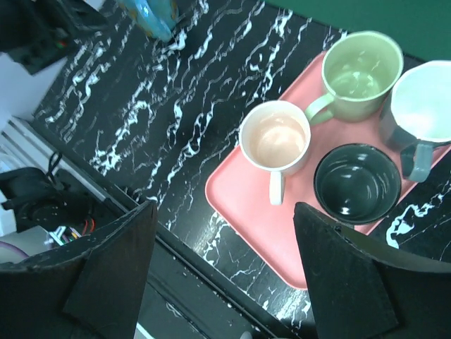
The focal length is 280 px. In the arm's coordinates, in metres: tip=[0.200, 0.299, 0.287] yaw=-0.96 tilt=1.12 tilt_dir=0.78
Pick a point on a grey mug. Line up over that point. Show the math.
Grey mug: pixel (423, 106)
Where the gripper would land: (287, 225)
Offset right in the image ≈ 0.156 m
Offset up in the image ≈ 0.111 m
Image right, in the arm's axes = (cos(yaw), sin(yaw)) = (cos(-0.96), sin(-0.96)) = (0.574, -0.819)
Image up, in the arm's axes = (-sin(yaw), cos(yaw)) = (0.819, 0.574)
Move = offset right × image right + offset up × image up = 0.156 × (0.574, -0.819) + 0.111 × (0.819, 0.574) = (0.180, -0.064) m
Goal = tip + move = (0.200, 0.299) + (0.180, -0.064) = (0.380, 0.235) m
Length of the move = √(0.180² + (-0.064)²) = 0.191 m
Already lined up (within 0.02 m)? 0.191 ≥ 0.02, so no
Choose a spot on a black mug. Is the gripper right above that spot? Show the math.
Black mug: pixel (357, 182)
Where the gripper would land: (287, 225)
Offset right in the image ≈ 0.097 m
Offset up in the image ≈ 0.054 m
Image right, in the arm's axes = (cos(yaw), sin(yaw)) = (cos(-0.96), sin(-0.96)) = (0.574, -0.819)
Image up, in the arm's axes = (-sin(yaw), cos(yaw)) = (0.819, 0.574)
Move = offset right × image right + offset up × image up = 0.097 × (0.574, -0.819) + 0.054 × (0.819, 0.574) = (0.100, -0.048) m
Goal = tip + move = (0.200, 0.299) + (0.100, -0.048) = (0.300, 0.251) m
Length of the move = √(0.100² + (-0.048)²) = 0.111 m
Lined up (within 0.02 m)? 0.111 ≥ 0.02, so no
